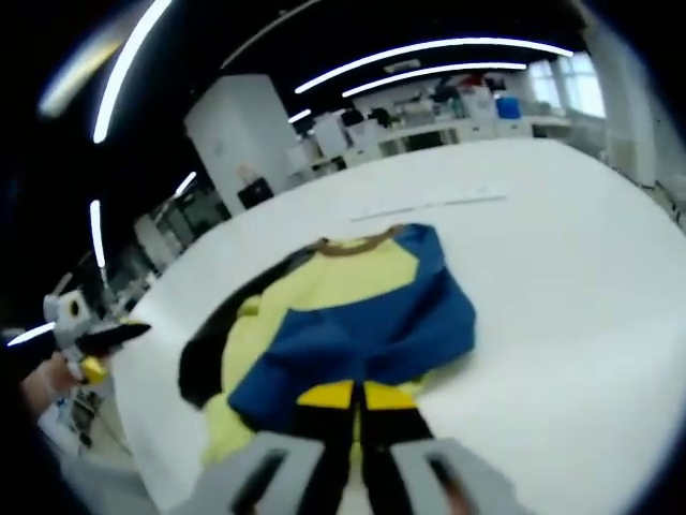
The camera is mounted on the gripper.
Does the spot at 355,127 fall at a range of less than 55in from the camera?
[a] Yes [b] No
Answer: b
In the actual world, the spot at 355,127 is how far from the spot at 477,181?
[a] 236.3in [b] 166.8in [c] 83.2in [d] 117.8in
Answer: c
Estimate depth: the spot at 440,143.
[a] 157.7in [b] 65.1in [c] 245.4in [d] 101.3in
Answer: d
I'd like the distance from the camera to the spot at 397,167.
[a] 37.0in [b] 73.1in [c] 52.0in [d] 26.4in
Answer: d
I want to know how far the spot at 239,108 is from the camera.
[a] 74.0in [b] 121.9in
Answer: a
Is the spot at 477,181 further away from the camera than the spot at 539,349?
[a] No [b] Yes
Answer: b
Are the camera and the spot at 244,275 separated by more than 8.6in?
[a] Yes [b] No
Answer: a
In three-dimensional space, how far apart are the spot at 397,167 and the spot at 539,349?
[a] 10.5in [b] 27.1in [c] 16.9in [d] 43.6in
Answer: b
